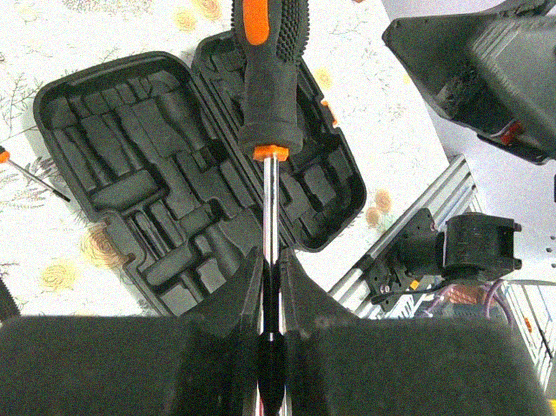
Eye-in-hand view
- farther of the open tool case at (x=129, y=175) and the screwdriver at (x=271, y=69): The open tool case
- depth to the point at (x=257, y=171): 35 cm
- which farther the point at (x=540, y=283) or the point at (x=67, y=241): The point at (x=540, y=283)
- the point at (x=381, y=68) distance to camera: 57 cm
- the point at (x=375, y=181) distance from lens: 51 cm
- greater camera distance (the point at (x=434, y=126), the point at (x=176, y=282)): The point at (x=434, y=126)
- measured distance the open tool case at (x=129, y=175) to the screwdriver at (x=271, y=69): 20 cm
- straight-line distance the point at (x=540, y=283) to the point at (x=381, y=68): 40 cm
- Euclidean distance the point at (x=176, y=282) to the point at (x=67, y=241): 9 cm
